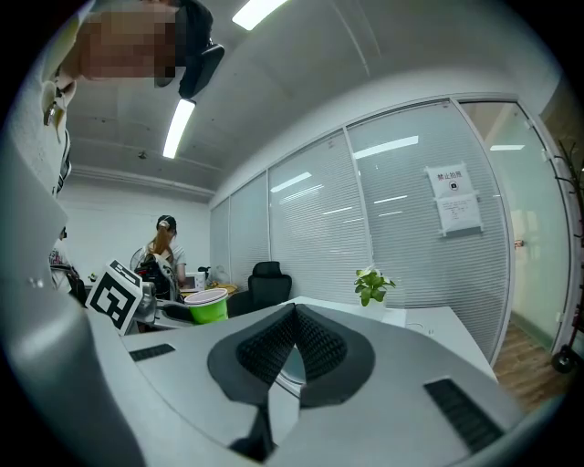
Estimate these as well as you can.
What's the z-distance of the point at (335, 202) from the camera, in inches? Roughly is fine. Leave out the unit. 55
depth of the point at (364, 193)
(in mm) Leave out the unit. 1205
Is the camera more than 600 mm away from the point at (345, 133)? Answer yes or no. yes
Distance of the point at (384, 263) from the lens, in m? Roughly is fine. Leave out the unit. 1.05
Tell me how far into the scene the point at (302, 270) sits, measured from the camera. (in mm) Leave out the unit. 1561
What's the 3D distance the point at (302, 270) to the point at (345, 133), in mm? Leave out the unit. 1677
